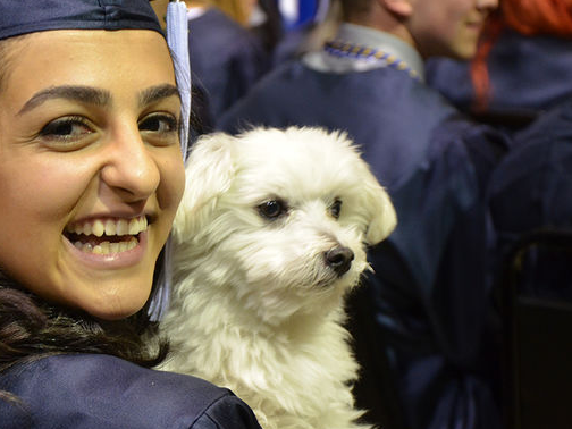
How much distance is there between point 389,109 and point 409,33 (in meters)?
0.59

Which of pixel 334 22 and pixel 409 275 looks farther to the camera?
pixel 334 22

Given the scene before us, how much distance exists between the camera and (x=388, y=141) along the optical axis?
2584mm

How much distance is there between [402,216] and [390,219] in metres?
0.81

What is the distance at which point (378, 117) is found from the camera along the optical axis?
260cm

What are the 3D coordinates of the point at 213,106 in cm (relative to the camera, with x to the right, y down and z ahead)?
(-32, -48, 424)

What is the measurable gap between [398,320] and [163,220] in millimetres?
1381

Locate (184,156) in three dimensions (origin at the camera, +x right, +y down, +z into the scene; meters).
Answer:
(-0.14, -0.08, 1.34)

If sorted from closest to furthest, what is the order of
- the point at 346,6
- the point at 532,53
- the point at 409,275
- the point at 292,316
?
the point at 292,316 < the point at 409,275 < the point at 346,6 < the point at 532,53

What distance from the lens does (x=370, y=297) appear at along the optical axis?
222cm

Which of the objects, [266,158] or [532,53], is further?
[532,53]

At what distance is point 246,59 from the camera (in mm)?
4374

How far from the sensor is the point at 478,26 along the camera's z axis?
322cm

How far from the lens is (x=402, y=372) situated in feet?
8.20

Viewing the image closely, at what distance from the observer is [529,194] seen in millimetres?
2660

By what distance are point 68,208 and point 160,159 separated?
0.14 meters

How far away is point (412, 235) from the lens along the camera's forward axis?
2525 mm

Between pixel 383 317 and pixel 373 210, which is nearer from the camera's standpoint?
pixel 373 210

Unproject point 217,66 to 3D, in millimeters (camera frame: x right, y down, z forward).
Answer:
(-304, -657, 4282)

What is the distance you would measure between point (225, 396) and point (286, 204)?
22.6 inches

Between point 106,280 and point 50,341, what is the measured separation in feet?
0.32

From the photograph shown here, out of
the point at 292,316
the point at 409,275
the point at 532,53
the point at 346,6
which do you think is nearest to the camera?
the point at 292,316

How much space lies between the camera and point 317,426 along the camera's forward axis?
147 centimetres
